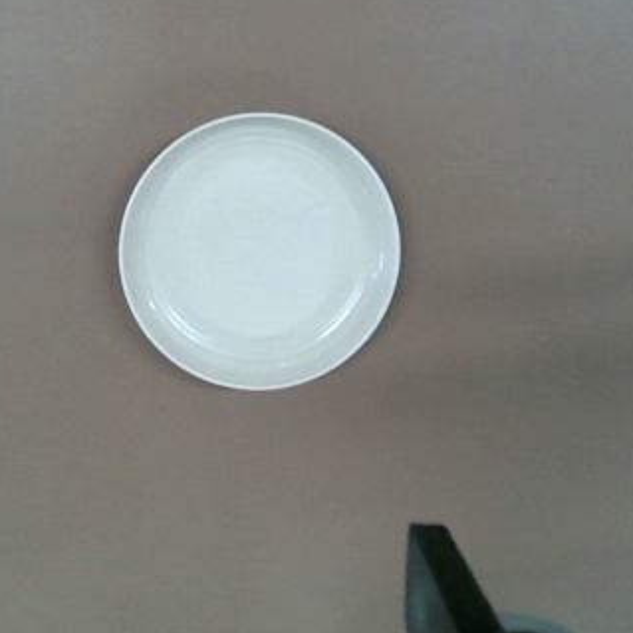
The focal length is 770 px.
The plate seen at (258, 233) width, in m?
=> I'd say 0.198 meters.
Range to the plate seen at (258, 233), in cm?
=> About 55.8 centimeters from the camera.
